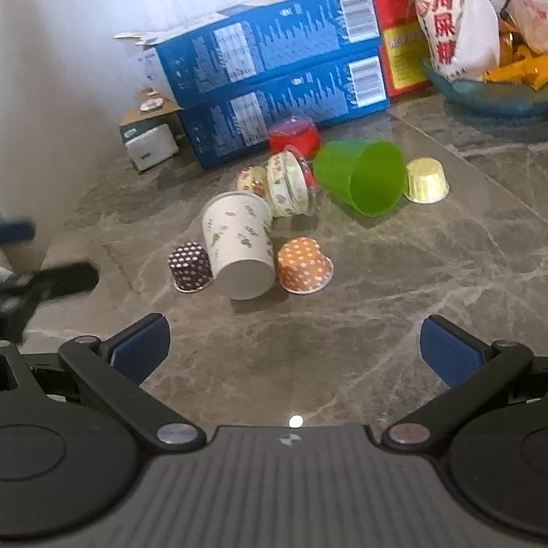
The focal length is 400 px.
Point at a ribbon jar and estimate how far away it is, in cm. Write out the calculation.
Pixel: (290, 183)
Opposite edges: (288, 147), (294, 215)
Size in the image = √((294 − 288)² + (215 − 147)²) = 68 px
Real size ≈ 7.0 cm
Depth = focal length × real size ÷ size in the image = 400 × 7.0 ÷ 68 = 41.2 cm
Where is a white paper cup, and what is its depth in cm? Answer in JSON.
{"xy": [239, 244], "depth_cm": 32.8}
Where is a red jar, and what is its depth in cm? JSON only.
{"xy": [293, 136], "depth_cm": 43.1}
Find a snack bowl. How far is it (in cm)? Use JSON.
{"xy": [502, 91], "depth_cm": 40.8}
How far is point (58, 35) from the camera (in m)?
0.612
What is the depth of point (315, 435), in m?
0.058
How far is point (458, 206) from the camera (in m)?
0.370
